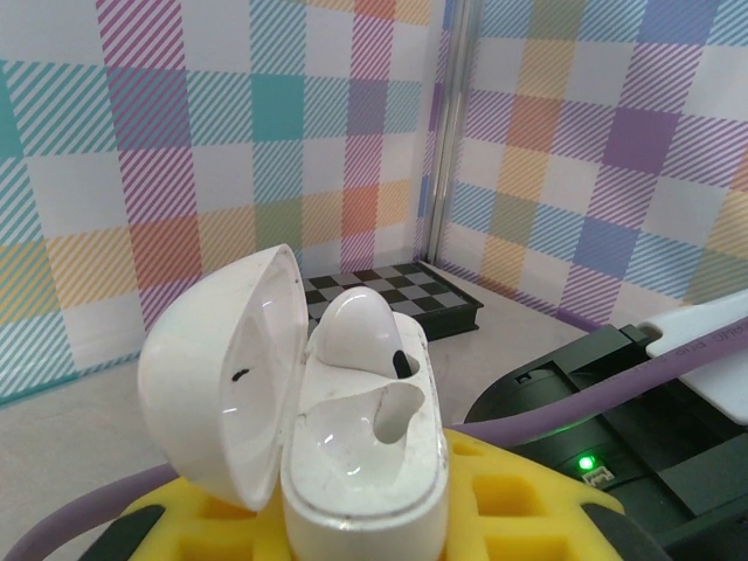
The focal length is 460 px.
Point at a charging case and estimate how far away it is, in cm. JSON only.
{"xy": [246, 409], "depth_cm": 5.6}
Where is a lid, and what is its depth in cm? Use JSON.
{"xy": [219, 374], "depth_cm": 4.8}
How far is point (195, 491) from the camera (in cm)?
6.6
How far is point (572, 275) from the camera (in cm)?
82.1
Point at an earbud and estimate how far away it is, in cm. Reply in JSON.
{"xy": [357, 332], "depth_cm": 6.9}
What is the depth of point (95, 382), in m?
0.537
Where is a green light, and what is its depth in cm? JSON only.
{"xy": [586, 462], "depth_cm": 12.2}
